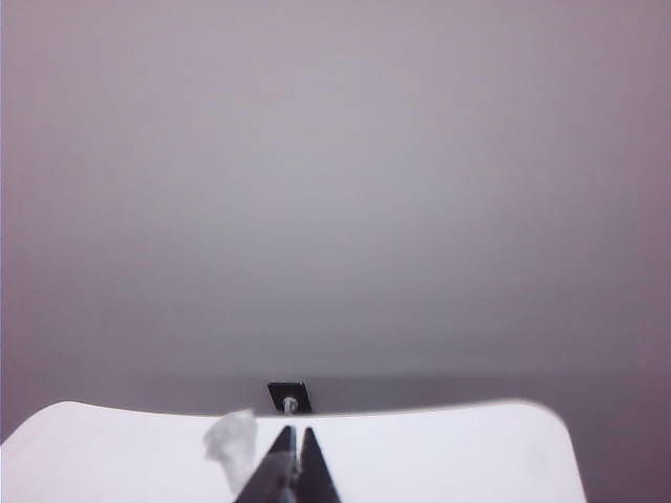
Q: Which lies at the greater depth: the small dark bracket at pixel (289, 392) or the table at pixel (440, 451)?
A: The small dark bracket.
Q: Find the depth of the spot at (451, 101). Use inches. Roughly is fine.
A: 26 inches.
Q: what's the real distance the table at pixel (440, 451) to the spot at (315, 375)
Use inches. Roughly is fine.
A: 19 inches.
Q: What's the distance from my viewpoint to the spot at (224, 165), in inches? Roughly is fine.
A: 30 inches.
Q: Estimate the distance between the camera and the spot at (221, 217). Use inches. Roughly is fine.
A: 32 inches.
Q: is the spot at (428, 61) closer than 50 inches to the camera
A: Yes.
